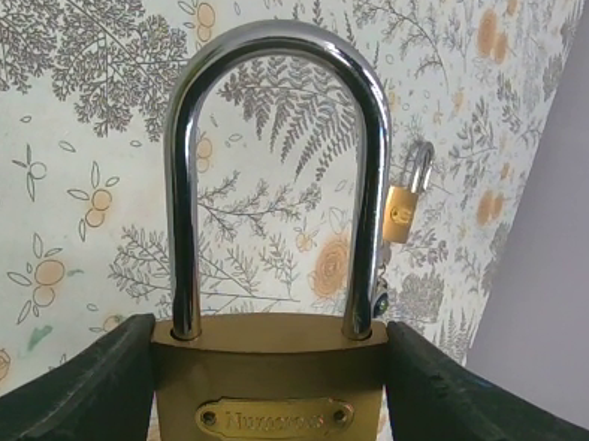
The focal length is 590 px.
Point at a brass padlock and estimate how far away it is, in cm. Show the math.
Pixel: (268, 396)
Edge pixels: (170, 251), (377, 255)
Apparent span = sqrt((377 - 170)^2 + (255 - 251)^2) = 207 px
Actual span ≈ 4.6 cm
Depth = focal length * actual span / apparent span = 590 * 4.6 / 207 = 13.1 cm
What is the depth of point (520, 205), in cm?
73.0
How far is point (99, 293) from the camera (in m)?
0.26
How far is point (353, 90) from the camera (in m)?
0.11
